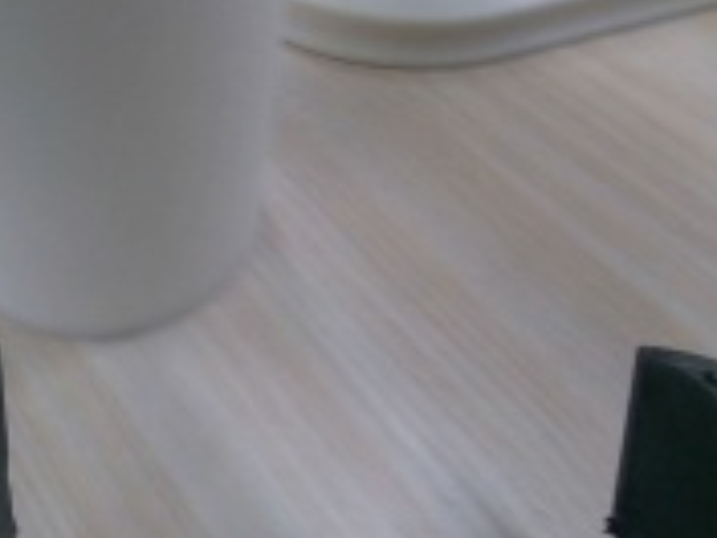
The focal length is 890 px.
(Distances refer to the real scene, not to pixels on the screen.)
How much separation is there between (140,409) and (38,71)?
0.197ft

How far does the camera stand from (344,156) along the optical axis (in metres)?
0.176

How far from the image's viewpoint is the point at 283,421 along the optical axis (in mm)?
140

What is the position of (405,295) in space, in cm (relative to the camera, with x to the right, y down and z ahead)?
(0.8, 0.5, 15.7)

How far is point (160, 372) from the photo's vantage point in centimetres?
14.4

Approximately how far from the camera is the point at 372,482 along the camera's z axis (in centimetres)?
13.5

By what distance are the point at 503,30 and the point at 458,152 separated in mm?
33

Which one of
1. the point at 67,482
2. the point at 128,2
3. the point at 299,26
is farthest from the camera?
the point at 299,26

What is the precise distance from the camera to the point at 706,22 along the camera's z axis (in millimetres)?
204

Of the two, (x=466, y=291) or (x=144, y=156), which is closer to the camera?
(x=144, y=156)

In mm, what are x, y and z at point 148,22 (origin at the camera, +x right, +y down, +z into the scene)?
(-24, -28, 102)

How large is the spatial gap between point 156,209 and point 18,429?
4.3 centimetres

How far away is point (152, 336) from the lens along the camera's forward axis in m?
0.148

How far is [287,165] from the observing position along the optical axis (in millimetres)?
174

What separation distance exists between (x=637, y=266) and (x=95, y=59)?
0.104 meters

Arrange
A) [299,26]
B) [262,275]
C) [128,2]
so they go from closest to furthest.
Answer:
[128,2], [262,275], [299,26]

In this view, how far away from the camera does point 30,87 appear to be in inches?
4.02

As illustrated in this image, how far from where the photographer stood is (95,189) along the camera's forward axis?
0.390 ft

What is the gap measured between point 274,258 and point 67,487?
0.055 m

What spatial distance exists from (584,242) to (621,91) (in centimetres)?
4.0

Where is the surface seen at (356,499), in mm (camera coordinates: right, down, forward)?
(-1, 35, 133)

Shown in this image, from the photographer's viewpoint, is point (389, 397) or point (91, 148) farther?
point (389, 397)
